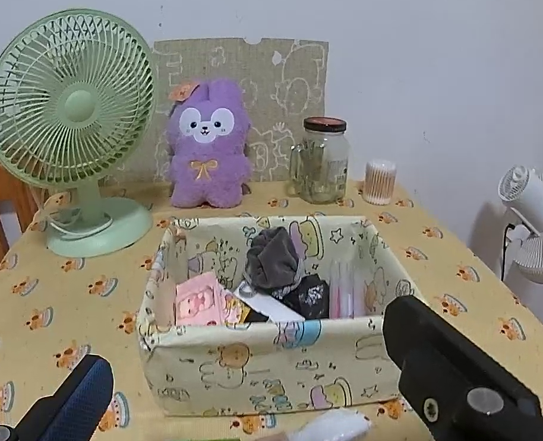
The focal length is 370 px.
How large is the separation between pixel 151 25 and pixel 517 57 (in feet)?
2.656

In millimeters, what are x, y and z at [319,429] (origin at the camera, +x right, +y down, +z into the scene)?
(35, 149, 230)

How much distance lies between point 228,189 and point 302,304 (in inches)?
12.66

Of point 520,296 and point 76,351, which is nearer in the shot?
point 76,351

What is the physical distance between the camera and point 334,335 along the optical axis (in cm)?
21.7

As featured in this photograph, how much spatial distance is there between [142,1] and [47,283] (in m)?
0.493

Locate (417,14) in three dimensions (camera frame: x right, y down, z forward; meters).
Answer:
(0.294, -0.423, 0.614)

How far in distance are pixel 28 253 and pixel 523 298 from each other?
4.573 ft

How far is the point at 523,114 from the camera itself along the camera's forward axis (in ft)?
2.425

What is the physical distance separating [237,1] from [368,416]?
2.113ft

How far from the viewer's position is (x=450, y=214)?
0.828 metres

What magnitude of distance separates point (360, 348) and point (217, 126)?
0.449 meters

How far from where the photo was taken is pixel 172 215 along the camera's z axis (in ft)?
1.917

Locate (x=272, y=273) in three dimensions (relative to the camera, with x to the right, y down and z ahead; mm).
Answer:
(1, 44, 306)

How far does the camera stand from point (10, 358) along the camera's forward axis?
0.280m

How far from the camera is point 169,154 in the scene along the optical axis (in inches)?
26.39

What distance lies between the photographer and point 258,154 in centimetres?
69.7

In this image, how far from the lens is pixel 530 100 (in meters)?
0.726

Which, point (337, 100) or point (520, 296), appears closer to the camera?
point (337, 100)

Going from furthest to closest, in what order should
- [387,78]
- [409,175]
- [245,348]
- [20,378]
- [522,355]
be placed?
1. [409,175]
2. [387,78]
3. [522,355]
4. [20,378]
5. [245,348]

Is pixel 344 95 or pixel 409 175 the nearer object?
pixel 344 95

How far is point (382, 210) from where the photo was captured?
2.019 feet

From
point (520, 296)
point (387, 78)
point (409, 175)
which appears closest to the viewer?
point (387, 78)
